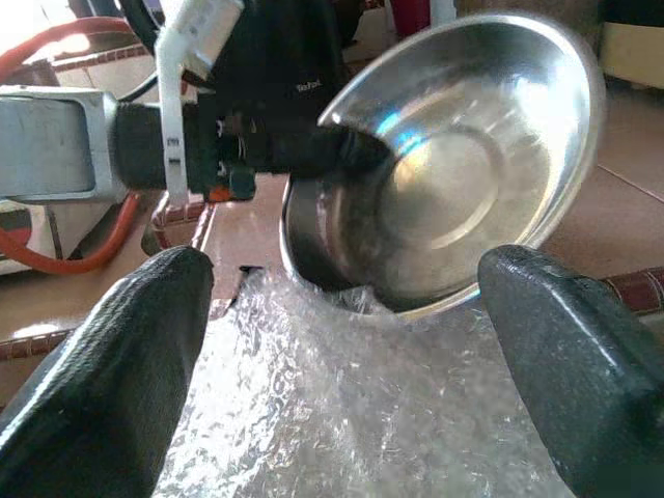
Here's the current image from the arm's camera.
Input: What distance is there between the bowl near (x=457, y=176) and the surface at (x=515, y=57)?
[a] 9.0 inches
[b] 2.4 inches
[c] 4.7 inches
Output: b
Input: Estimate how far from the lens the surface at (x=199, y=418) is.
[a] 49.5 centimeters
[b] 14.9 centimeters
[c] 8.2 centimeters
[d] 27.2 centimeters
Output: b
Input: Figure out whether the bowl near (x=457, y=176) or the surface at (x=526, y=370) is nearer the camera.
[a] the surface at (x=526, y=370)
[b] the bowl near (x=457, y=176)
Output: a
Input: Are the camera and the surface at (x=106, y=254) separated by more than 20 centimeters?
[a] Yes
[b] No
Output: a
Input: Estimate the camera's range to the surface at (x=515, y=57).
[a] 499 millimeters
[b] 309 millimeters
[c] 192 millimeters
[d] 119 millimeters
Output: c
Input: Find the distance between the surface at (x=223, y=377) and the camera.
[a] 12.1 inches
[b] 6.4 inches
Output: b
